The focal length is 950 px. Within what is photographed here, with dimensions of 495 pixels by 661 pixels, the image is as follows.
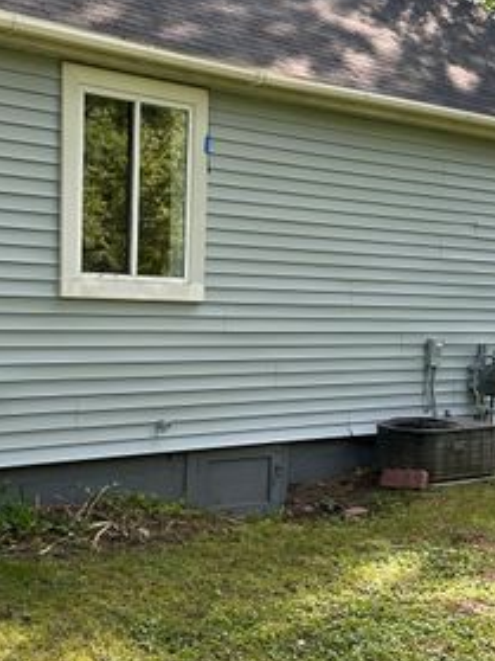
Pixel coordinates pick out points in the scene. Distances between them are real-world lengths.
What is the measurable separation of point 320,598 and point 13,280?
8.61 feet

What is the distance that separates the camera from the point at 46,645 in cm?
405

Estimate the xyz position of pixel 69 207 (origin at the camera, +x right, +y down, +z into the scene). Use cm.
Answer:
(-113, -78, 599)

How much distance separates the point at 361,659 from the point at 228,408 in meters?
3.13

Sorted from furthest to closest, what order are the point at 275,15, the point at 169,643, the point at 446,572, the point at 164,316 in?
the point at 275,15 → the point at 164,316 → the point at 446,572 → the point at 169,643

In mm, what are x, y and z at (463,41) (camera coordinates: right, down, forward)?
(2339, -3149, 10381)

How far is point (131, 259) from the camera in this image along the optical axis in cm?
639

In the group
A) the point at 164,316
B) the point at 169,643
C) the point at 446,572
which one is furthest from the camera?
the point at 164,316

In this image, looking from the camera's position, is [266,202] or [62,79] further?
[266,202]

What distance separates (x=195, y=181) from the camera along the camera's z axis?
664cm

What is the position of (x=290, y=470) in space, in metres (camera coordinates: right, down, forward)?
(0.33, 1.11, 7.61)

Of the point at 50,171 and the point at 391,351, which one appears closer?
the point at 50,171

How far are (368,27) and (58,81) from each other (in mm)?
4226

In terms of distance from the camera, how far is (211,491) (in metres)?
7.03

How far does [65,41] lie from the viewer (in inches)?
225

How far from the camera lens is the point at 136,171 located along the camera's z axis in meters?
6.29

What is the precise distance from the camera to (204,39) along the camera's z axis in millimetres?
6718

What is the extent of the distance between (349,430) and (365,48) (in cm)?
342

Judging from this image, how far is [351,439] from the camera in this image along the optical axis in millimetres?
8006

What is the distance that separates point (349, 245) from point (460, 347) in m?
1.75

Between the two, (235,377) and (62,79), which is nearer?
(62,79)

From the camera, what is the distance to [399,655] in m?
4.19

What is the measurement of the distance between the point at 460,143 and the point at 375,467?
3011 mm
